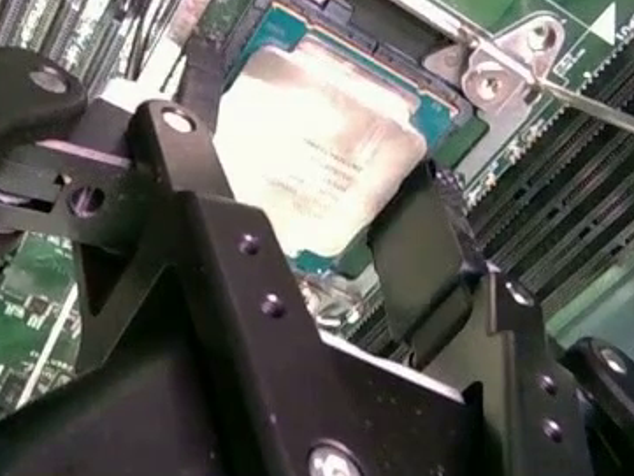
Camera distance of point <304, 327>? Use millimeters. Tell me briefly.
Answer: 78mm from the camera.
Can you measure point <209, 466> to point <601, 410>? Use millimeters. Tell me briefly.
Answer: Best guess: 72mm.
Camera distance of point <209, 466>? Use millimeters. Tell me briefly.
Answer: Looks like 66mm.
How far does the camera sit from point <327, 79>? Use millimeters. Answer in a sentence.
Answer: That's 139mm.
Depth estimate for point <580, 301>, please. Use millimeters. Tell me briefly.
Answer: Roughly 185mm from the viewpoint.
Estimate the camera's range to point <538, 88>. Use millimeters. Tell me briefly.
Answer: Looks like 143mm.
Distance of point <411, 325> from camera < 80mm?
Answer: No
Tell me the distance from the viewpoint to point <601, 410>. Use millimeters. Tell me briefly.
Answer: Roughly 114mm from the viewpoint.
